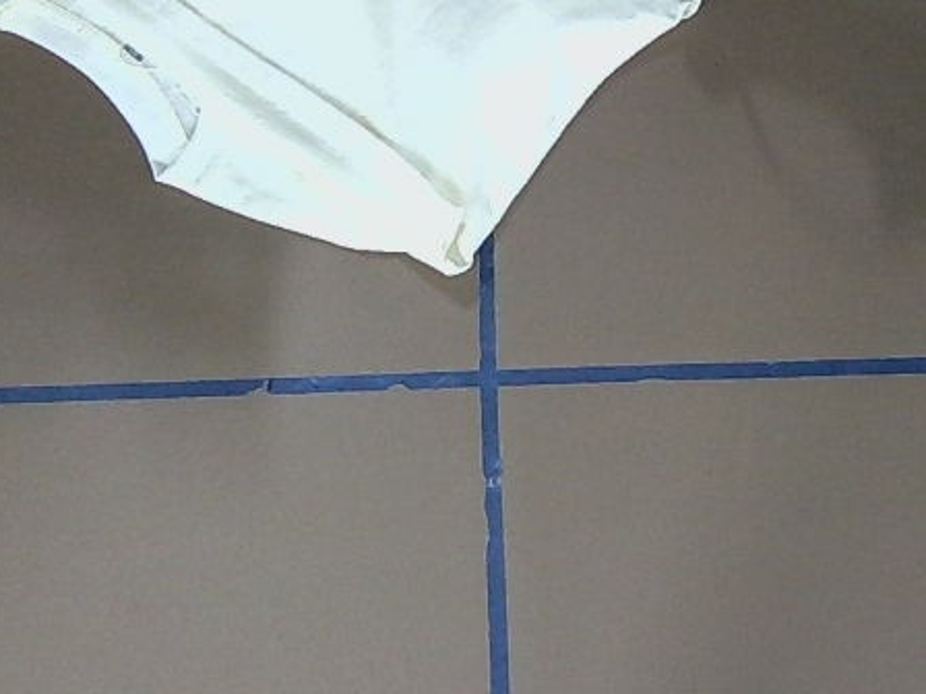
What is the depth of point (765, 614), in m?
0.784
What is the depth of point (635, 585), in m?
0.786
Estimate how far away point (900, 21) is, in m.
0.954
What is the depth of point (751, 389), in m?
0.841
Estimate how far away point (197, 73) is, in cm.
88.9
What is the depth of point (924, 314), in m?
0.863
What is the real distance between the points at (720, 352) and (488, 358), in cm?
13.7
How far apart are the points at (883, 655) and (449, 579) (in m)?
0.241
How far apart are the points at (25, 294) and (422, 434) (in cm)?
25.2
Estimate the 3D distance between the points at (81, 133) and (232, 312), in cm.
15.5
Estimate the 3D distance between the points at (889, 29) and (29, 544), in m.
0.614
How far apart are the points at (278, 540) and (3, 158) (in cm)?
29.9
